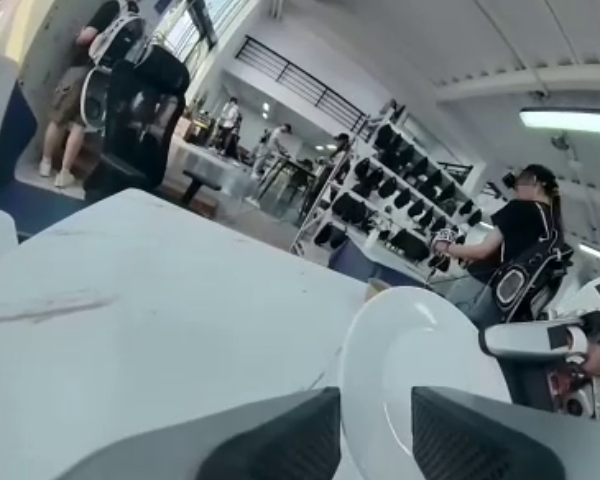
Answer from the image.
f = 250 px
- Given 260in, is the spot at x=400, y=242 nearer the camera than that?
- yes
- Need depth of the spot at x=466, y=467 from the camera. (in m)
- It's roughly 0.048m from the lens.
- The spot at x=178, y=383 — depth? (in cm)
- Roughly 17.4cm.
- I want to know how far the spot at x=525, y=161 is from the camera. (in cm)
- 266.9cm from the camera.
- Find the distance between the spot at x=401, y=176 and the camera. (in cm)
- Roughly 269.8cm.
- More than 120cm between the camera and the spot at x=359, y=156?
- yes
